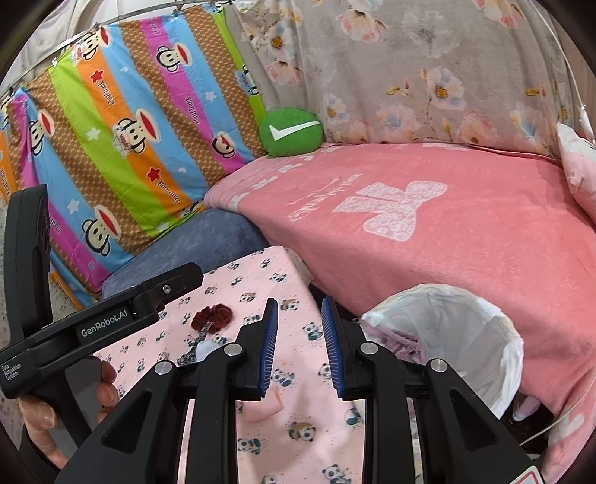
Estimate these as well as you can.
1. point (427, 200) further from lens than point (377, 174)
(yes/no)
No.
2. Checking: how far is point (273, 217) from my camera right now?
From the lens, point (273, 217) is about 646 mm away.
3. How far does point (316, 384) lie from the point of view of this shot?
Point (316, 384) has a depth from the camera of 269 mm.
